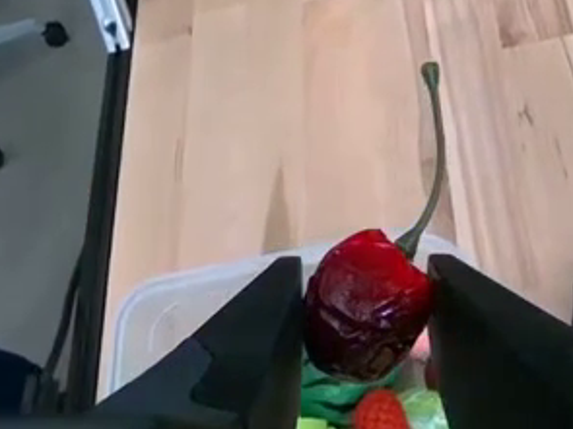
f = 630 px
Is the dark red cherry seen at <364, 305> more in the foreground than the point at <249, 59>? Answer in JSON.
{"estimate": true}
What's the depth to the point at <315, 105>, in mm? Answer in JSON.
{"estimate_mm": 415}
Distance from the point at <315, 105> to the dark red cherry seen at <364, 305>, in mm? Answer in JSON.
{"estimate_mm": 330}
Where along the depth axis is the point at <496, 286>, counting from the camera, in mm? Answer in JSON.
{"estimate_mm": 91}
